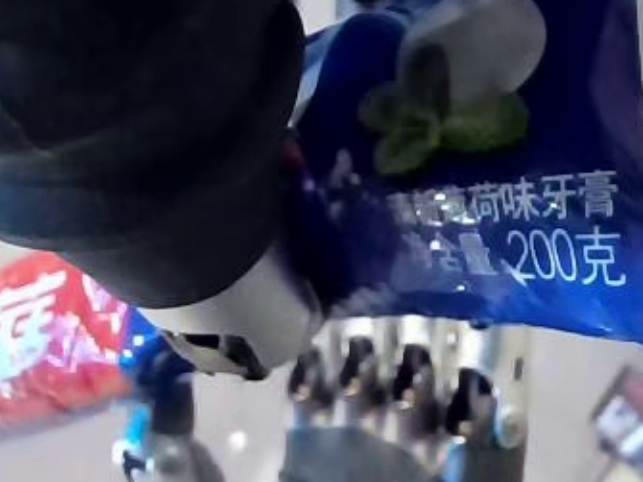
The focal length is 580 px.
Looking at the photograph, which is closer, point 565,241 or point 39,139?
point 39,139

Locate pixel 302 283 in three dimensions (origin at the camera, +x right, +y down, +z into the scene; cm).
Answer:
(-0.3, 0.8, 10.8)

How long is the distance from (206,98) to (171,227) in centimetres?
1.9

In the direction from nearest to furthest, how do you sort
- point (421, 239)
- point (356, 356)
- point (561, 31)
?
point (561, 31) < point (421, 239) < point (356, 356)

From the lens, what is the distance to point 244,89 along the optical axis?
6.8 cm

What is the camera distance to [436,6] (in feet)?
0.281

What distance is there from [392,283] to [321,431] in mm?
102

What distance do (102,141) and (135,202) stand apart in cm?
1.0

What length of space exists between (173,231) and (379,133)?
0.037m

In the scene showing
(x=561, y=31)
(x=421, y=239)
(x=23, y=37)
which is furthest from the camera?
(x=421, y=239)

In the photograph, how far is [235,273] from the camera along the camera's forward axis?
9.1cm

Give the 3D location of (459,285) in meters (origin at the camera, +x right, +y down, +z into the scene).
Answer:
(0.024, 0.008, 0.101)

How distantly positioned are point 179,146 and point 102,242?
0.058 feet

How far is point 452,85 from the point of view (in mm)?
84

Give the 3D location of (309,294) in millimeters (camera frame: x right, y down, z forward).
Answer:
(-2, 10, 112)

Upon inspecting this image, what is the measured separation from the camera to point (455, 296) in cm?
10.2

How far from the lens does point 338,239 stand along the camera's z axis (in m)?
0.104

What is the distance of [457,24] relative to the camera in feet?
0.273

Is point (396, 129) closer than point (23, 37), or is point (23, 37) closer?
point (23, 37)

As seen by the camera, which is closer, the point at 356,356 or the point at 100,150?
the point at 100,150

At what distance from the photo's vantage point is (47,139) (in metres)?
0.060

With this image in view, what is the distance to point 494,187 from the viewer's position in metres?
0.083
